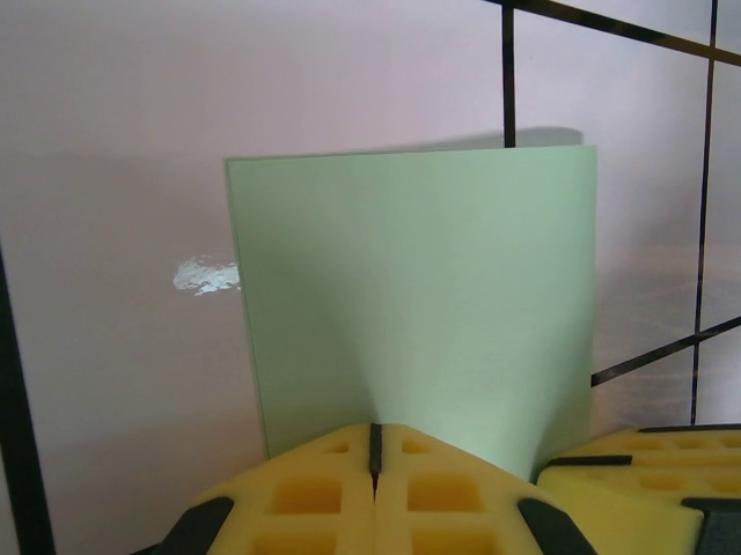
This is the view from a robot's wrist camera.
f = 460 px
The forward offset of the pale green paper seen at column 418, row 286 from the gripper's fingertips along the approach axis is 0.7 inches.
